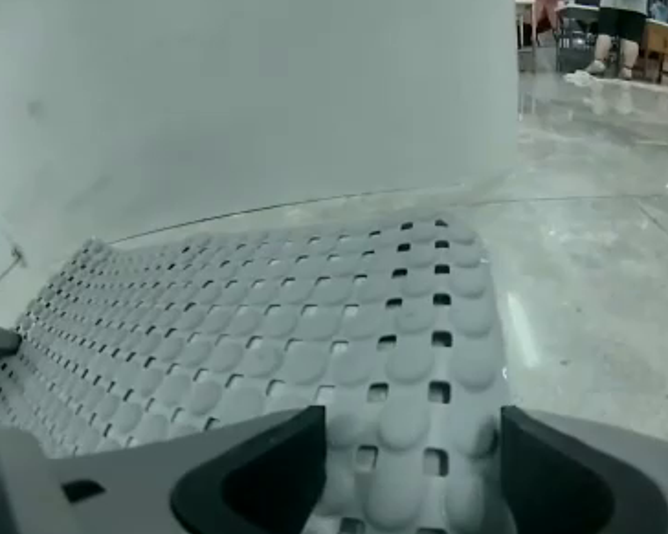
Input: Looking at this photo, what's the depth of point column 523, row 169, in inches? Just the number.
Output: 10.2
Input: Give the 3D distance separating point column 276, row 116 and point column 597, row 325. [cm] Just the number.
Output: 33.9
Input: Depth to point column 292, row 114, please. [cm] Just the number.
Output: 28.5
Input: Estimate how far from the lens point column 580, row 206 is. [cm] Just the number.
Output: 17.7
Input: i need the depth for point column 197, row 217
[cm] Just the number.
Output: 40.8
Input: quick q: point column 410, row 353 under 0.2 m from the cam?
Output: yes
